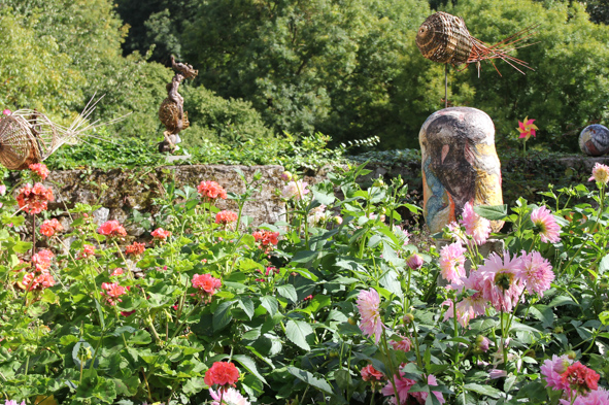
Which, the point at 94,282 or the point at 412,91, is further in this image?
the point at 412,91

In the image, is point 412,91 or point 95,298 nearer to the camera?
point 95,298

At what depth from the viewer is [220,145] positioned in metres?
7.07

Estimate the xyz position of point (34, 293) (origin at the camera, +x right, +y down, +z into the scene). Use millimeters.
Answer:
(-833, 280, 1911)

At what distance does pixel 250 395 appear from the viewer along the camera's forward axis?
4.97ft

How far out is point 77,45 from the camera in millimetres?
18906

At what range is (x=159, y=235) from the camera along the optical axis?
2213mm

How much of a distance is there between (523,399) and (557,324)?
531 millimetres

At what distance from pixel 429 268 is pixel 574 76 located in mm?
13463

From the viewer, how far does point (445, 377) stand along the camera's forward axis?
57.0 inches

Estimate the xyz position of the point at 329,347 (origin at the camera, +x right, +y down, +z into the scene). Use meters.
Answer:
(0.06, 0.38, 1.59)

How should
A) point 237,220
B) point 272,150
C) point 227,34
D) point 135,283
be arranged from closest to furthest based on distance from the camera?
1. point 135,283
2. point 237,220
3. point 272,150
4. point 227,34

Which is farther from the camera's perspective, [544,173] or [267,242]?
[544,173]

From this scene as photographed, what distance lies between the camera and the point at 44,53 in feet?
38.6

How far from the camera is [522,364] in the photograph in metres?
1.62

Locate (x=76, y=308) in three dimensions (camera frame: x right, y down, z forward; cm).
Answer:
(-69, 32, 187)

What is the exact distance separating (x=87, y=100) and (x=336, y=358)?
17876 mm

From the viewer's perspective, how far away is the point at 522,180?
8.27 metres

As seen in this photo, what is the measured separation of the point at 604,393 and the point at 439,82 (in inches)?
578

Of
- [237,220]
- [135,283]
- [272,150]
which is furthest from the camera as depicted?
[272,150]

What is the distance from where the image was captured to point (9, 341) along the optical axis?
5.65 ft

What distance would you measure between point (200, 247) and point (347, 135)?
643 inches

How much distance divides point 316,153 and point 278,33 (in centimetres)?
1139
